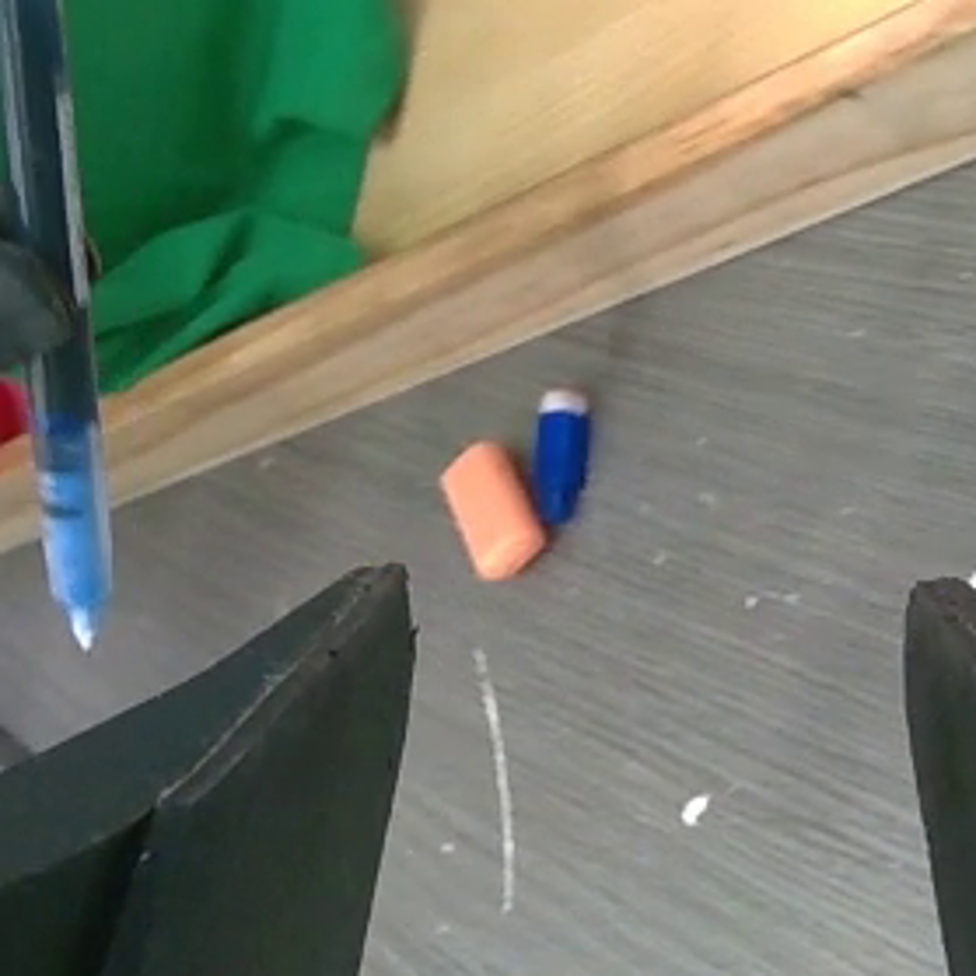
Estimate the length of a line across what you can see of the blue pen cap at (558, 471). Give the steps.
True span ≈ 4.1 cm
Endpoints: (554, 527), (566, 391)
Span in the image = sqrt((566 - 554)^2 + (527 - 391)^2) = 137 px
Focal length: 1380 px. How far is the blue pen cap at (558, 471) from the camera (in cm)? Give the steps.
Depth = focal length * true span / span in the image = 1380 * 4.1 / 137 = 41.3 cm
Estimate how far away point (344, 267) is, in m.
0.469
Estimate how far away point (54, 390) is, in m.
0.201
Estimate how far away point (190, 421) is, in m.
0.493
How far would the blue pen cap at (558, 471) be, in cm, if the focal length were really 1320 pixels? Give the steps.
Depth = focal length * true span / span in the image = 1320 * 4.1 / 137 = 39.5 cm
